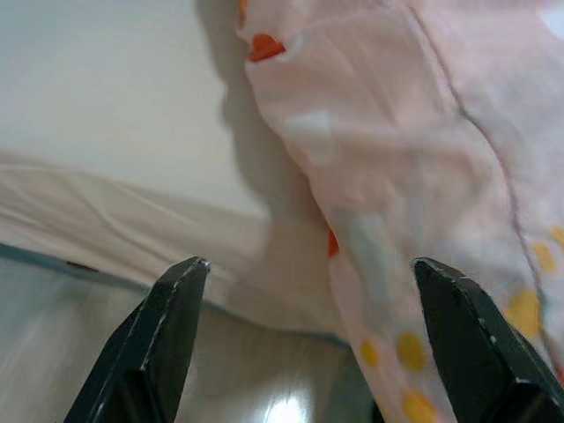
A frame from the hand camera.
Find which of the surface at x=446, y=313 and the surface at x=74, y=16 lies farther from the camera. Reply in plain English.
I'd go with the surface at x=74, y=16.
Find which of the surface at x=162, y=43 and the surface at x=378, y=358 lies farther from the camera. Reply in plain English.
I'd go with the surface at x=162, y=43.
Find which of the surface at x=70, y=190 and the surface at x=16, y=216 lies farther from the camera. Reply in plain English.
I'd go with the surface at x=16, y=216.
